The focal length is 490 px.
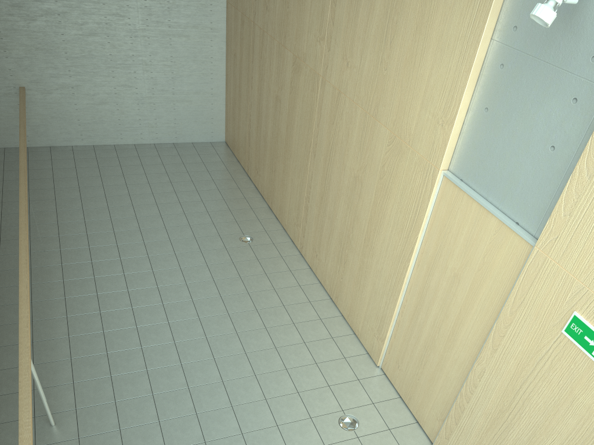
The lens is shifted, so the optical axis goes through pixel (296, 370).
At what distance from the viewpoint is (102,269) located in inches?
224

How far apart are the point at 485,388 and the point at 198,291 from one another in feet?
11.1

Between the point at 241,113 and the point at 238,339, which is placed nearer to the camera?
the point at 238,339

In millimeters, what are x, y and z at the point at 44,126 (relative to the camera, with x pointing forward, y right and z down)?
(7624, -3908, -3767)

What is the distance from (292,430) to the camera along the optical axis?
4.34 metres

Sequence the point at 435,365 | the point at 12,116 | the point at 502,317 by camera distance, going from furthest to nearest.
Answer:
the point at 12,116
the point at 435,365
the point at 502,317

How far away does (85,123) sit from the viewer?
25.6ft

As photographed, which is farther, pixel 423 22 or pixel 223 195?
pixel 223 195

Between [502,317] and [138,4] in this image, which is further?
[138,4]

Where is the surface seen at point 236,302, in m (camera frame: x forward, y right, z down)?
(5.54, -0.67, -0.75)

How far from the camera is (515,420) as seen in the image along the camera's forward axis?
11.0 feet

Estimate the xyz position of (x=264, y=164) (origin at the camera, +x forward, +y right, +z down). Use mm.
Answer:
(7067, -462, -2951)

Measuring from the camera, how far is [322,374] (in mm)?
4884

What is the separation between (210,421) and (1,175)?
5.41m

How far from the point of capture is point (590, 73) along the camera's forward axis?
252cm

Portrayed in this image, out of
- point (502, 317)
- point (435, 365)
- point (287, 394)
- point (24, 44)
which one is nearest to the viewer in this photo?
point (502, 317)

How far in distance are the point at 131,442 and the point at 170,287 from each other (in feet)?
7.17

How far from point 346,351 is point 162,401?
193 cm

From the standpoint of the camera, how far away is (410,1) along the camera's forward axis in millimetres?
3580

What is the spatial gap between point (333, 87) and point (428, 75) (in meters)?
1.58

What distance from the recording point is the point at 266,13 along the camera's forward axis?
6043 millimetres

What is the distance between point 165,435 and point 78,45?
6.32 m

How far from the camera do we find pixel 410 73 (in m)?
3.72
